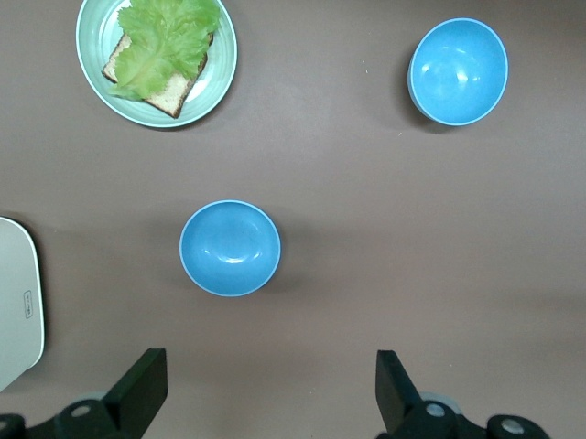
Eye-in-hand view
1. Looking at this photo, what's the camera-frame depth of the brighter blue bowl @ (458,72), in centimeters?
50.7 centimeters from the camera.
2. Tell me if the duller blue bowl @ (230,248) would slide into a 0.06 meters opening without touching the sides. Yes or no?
no
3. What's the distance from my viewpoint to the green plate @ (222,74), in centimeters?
Estimated at 47.8 centimeters.
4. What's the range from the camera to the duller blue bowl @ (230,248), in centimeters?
Somewhere near 52.5 centimeters.
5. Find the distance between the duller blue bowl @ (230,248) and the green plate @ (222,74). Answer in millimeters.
They're about 243 millimeters apart.
